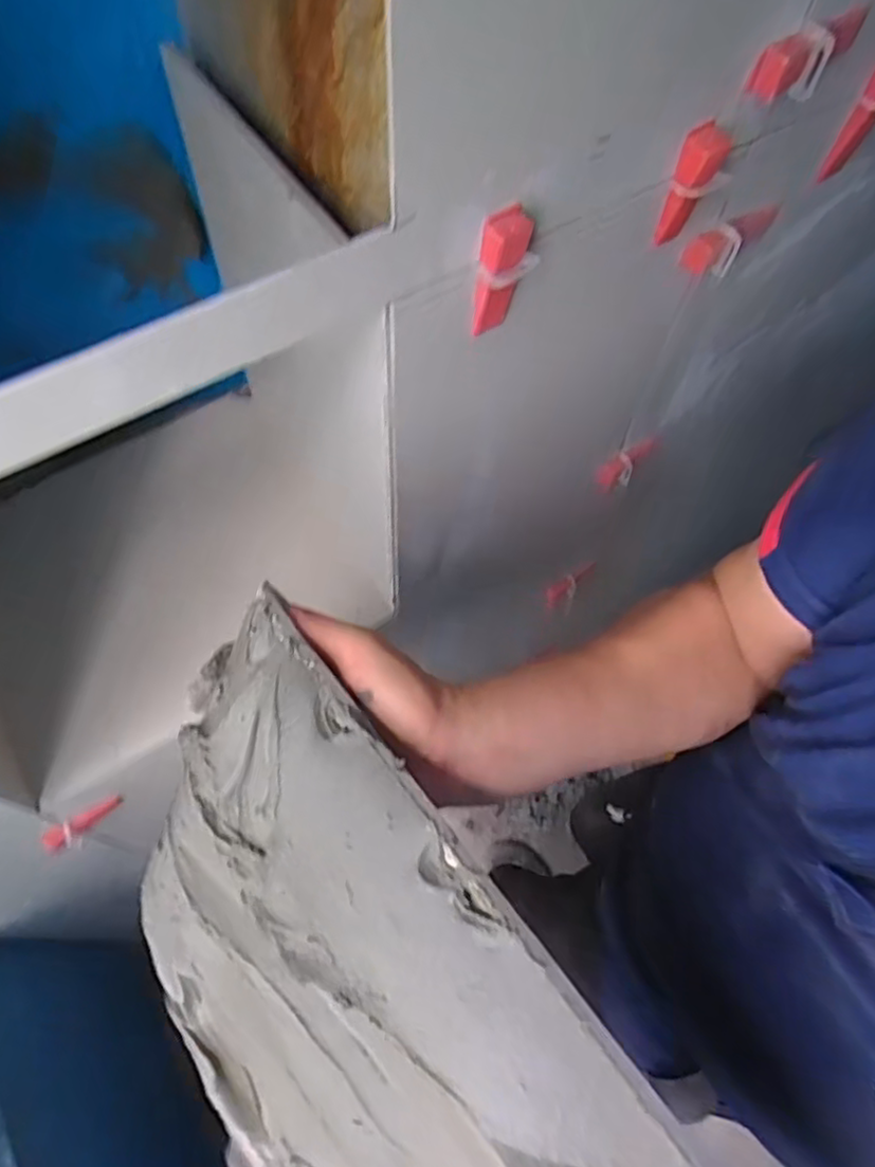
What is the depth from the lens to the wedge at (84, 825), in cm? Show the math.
Opposite edges: (42, 844), (122, 804)
Physical size across the view: about 8.5 cm
Apparent size = sqrt((122 - 42)^2 + (844 - 804)^2) = 89 px
Focal length: about 710 px
Distance from the camera = focal length * physical size / apparent size = 710 * 8.5 / 89 = 67.8 cm
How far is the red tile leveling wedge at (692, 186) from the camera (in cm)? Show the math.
Opposite edges: (714, 120), (656, 246)
Physical size across the view: about 7.8 cm
Apparent size = sqrt((714 - 656)^2 + (246 - 120)^2) = 139 px
Distance from the camera = focal length * physical size / apparent size = 710 * 7.8 / 139 = 39.8 cm
